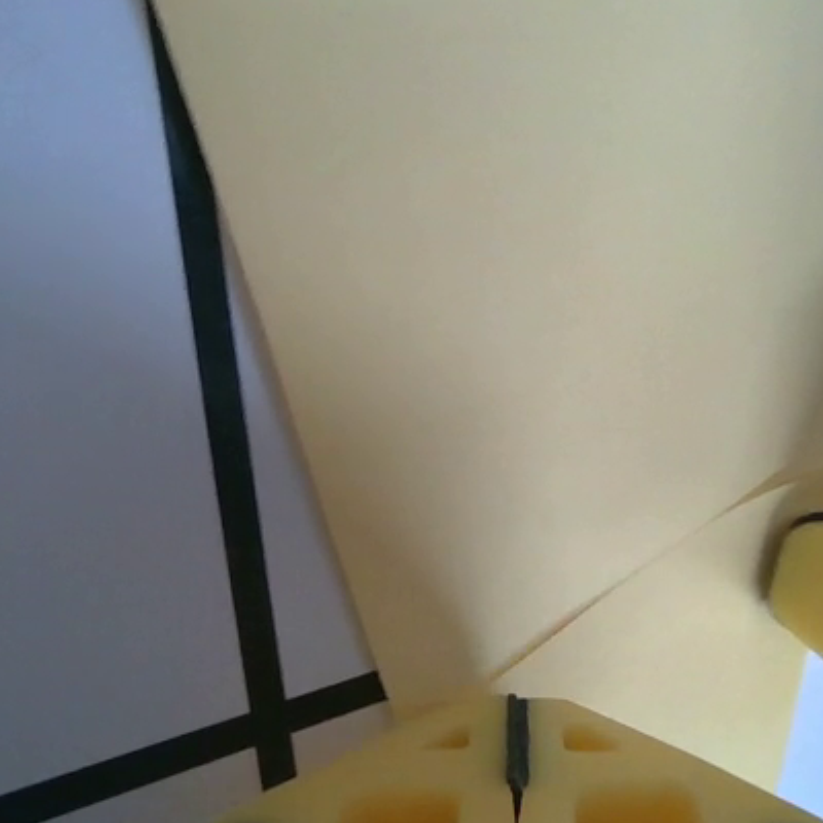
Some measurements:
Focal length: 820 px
Operator: The paper at (531, 315) — how much sideways and how much up or down to line up? Reply in plain English.
Robot: Aligning the claw with the paper at (531, 315) in the gripper's frame takes 0.001 metres to the right and 0.042 metres up.
Operator: In the approach direction, what's the distance between the fingertips and the paper at (531, 315)? Reply in plain English.
Robot: Depth-wise, along the approach, the paper at (531, 315) lies in front of the fingers by 0.026 metres.
